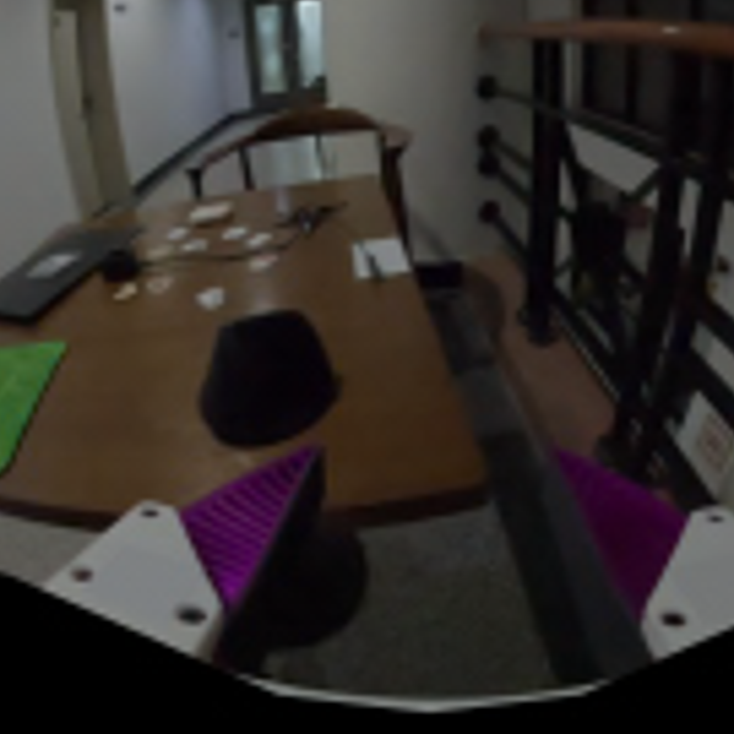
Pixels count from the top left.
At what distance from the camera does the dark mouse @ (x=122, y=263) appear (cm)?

Roughly 58.2 cm

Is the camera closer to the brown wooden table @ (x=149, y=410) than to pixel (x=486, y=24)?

Yes

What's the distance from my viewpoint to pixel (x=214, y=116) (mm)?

Roughly 5503 mm

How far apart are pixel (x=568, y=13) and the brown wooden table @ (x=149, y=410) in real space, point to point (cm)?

Roughly 622.0 cm

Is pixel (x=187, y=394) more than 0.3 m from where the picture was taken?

Yes

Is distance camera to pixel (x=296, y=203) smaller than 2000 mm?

Yes

